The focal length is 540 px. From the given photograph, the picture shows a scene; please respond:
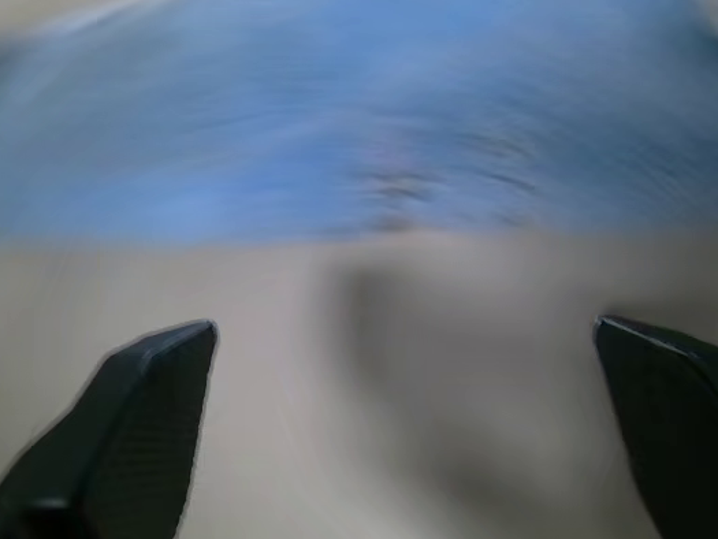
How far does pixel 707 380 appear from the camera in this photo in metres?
0.069

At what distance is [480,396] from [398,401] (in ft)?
0.061

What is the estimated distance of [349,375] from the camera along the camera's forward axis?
4.99 inches

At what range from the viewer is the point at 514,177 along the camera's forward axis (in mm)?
118

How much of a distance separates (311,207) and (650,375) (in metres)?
0.093

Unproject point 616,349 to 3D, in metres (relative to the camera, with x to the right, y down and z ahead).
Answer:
(0.043, 0.013, 0.089)

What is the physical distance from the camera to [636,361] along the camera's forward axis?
84 mm

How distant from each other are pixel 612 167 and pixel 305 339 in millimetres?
79

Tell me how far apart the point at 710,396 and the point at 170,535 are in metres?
0.074

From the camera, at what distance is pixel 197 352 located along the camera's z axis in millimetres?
91

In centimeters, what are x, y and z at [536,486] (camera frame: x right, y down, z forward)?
(3.3, 4.0, 9.9)

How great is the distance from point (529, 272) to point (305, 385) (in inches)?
2.30

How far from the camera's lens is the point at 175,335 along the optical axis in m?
0.086

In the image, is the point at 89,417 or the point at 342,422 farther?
the point at 342,422

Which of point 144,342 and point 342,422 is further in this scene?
point 342,422

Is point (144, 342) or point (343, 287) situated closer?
point (144, 342)

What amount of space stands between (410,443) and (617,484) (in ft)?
0.135

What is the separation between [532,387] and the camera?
0.106m

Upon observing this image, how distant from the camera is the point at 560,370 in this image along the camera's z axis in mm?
104

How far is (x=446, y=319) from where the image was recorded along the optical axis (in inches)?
4.70

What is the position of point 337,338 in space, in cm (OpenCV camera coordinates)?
(-0.5, 1.7, 13.1)
